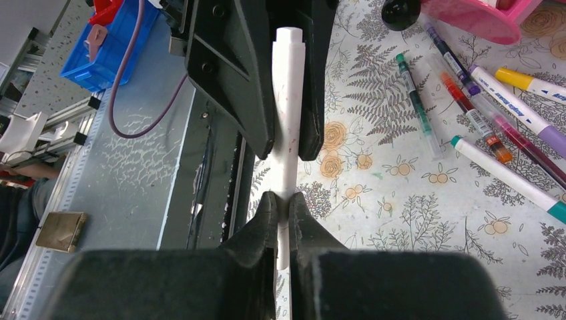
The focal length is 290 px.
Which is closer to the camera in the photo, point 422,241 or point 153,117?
point 422,241

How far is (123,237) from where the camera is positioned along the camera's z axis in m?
0.493

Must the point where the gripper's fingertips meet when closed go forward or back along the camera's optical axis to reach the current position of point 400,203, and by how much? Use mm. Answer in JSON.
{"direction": "forward", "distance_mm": 140}

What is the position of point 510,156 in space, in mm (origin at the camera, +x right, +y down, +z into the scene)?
(198, -6, 250)

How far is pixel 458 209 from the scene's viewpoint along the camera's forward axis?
0.261m

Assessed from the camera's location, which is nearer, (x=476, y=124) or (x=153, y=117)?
(x=476, y=124)

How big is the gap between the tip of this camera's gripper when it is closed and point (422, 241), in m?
0.182

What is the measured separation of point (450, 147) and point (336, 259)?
0.298 meters

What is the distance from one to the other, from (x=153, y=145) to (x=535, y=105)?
0.567 meters

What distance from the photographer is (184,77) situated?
57.8 centimetres

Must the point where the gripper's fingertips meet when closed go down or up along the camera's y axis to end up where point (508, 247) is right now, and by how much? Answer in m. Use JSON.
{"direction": "down", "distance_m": 0.050}

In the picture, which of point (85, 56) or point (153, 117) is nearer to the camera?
point (153, 117)

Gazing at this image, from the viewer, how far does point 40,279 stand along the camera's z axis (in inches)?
23.00

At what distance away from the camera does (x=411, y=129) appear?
311 mm

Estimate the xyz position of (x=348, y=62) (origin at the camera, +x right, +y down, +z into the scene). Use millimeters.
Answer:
(84, -137, 390)

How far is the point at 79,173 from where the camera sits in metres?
0.674

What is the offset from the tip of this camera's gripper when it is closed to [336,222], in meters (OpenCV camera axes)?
(0.056, 0.046, 0.166)

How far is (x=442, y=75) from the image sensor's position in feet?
1.021

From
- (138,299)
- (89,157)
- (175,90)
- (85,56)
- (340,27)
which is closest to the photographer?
(138,299)

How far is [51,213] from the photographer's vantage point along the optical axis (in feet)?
2.087

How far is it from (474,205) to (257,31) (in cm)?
24.4

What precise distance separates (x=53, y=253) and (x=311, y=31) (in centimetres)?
72.5

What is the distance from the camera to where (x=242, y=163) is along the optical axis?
0.423 meters

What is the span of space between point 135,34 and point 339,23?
0.298m

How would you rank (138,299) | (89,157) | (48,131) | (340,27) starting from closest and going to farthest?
(138,299)
(340,27)
(89,157)
(48,131)

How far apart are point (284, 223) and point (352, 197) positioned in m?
0.229

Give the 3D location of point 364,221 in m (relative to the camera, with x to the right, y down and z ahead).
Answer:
(0.082, 0.061, 0.300)
